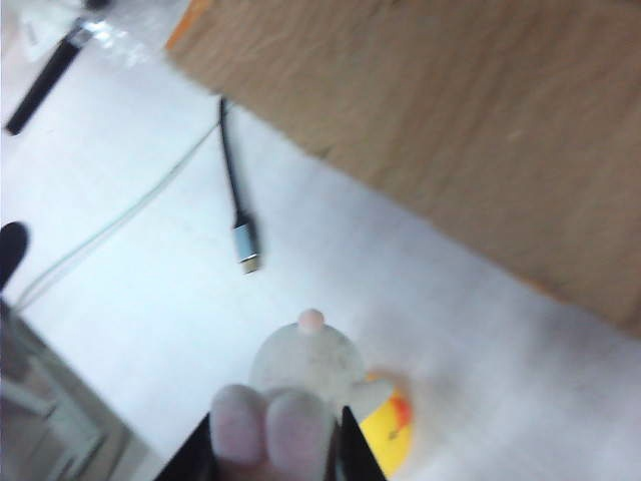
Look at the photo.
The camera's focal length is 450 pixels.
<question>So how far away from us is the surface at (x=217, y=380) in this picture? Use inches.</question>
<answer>9.6 inches.</answer>
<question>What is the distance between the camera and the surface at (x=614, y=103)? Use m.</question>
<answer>0.093 metres.</answer>
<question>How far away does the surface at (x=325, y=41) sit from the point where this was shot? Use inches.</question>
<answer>5.1 inches.</answer>
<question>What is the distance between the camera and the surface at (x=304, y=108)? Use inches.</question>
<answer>5.0 inches.</answer>
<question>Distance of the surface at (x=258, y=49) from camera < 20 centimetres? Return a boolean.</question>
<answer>True</answer>
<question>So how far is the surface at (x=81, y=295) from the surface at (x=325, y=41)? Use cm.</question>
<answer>24.8 centimetres.</answer>
